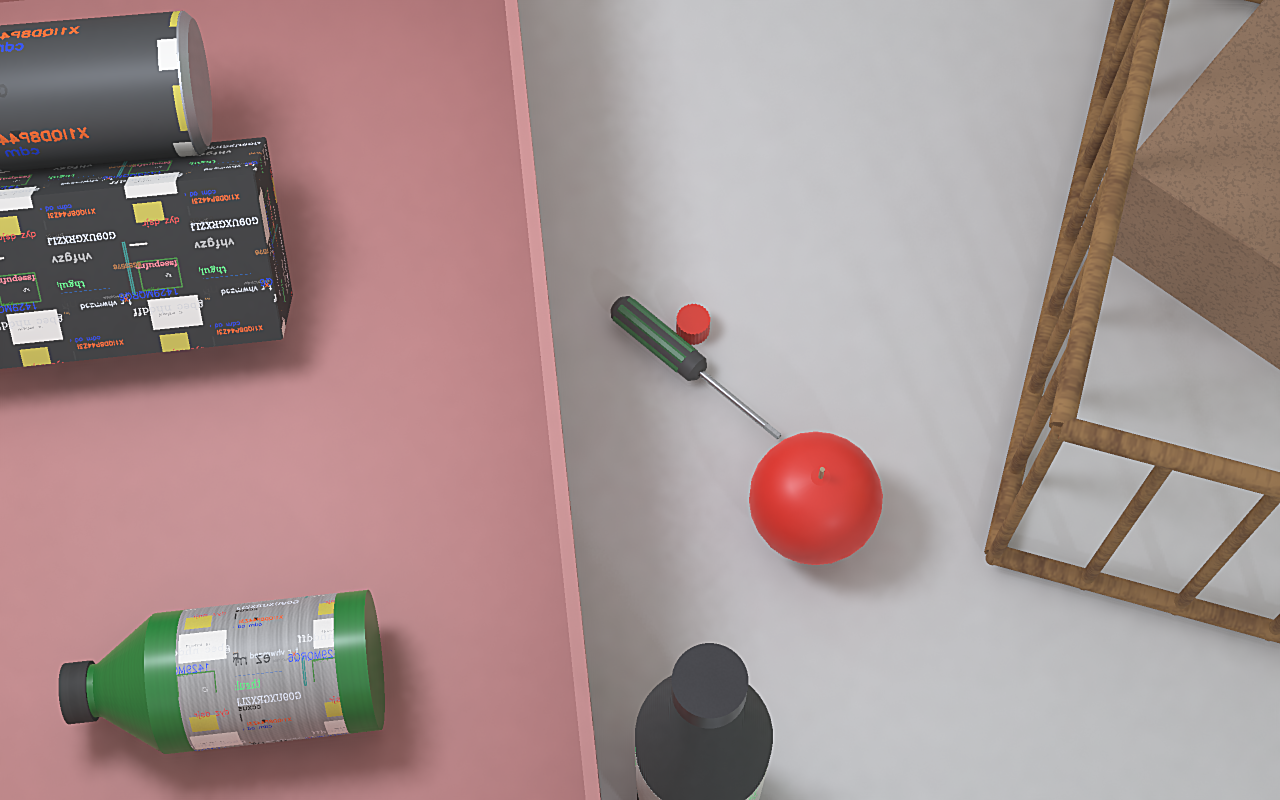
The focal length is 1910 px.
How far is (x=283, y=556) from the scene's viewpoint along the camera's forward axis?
1000mm

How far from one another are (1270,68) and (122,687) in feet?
2.203

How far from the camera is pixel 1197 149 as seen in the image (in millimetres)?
997

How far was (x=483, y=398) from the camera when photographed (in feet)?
3.395

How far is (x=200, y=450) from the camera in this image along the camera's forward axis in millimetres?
1024

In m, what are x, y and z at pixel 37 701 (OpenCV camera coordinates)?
(-0.307, 0.154, 0.971)

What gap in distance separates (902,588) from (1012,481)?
0.268 feet

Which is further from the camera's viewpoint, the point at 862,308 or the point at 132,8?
the point at 132,8

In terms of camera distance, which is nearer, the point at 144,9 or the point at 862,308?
the point at 862,308

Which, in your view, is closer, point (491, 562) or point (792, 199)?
point (491, 562)

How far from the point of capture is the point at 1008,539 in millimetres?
961

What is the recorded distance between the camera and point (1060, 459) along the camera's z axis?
3.354 ft

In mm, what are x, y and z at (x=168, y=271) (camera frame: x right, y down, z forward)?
(-243, -66, 983)

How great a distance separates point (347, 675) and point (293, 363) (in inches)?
8.24

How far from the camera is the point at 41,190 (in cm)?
96.7

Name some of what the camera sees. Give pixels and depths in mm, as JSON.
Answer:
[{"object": "screwdriver", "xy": [673, 350], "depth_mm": 1030}]

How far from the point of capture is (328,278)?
41.88 inches

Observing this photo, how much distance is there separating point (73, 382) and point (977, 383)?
19.42 inches
